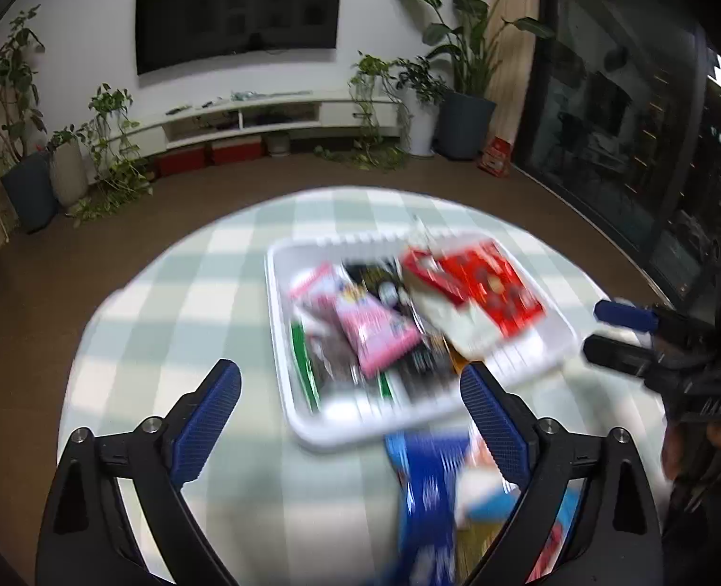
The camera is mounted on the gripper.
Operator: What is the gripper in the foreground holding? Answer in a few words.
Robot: Nothing, its jaws are open.
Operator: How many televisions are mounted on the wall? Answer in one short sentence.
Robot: There is one television on the wall.
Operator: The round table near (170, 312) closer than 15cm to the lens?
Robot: nope
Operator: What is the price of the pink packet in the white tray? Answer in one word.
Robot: Unknown
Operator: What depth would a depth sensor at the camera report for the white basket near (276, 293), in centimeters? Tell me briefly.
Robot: 22.7cm.
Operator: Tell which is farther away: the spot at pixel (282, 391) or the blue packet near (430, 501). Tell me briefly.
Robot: the spot at pixel (282, 391)
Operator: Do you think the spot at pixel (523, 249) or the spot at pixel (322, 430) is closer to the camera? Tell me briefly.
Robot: The spot at pixel (322, 430) is closest.
